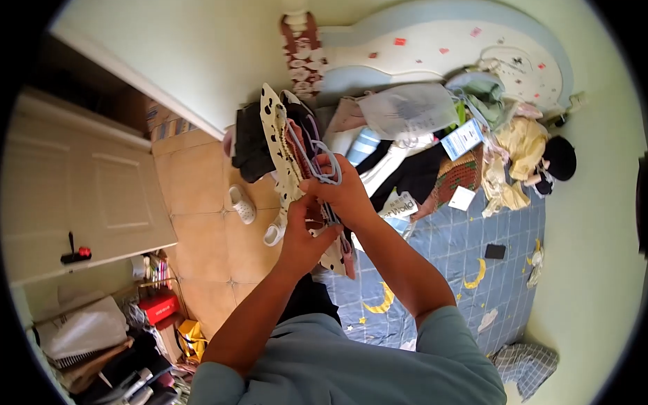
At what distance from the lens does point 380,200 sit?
0.773 m

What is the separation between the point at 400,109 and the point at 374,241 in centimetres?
54.2

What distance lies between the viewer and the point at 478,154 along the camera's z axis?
742 mm

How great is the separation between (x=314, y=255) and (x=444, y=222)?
0.773m

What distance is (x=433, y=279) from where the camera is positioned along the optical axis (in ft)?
1.038

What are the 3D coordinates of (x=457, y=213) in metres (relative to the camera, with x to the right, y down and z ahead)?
(0.631, 0.052, 0.868)

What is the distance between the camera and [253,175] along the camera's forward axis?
3.063 ft

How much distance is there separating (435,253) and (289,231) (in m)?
0.792

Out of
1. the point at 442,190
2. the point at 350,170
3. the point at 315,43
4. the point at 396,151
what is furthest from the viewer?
the point at 442,190

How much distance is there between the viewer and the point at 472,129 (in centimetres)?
63.7

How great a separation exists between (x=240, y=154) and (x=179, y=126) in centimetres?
101.3

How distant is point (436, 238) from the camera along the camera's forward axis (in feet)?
2.859

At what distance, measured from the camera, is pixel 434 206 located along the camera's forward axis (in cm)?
76.7

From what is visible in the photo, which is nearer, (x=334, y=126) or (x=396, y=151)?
(x=396, y=151)

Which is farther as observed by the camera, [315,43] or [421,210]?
[421,210]

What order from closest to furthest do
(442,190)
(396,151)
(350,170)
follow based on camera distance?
(350,170), (396,151), (442,190)

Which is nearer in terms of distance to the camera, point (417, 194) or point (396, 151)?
point (396, 151)

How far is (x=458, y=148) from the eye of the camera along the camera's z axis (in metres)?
0.700

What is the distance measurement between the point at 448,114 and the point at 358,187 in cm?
52.7

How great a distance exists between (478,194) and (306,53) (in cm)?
97.0

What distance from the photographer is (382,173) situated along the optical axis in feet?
2.338

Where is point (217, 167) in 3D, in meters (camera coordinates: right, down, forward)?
(-0.760, -0.252, 1.383)

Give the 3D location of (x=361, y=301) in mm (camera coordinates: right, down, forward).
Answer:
(164, 441, 870)
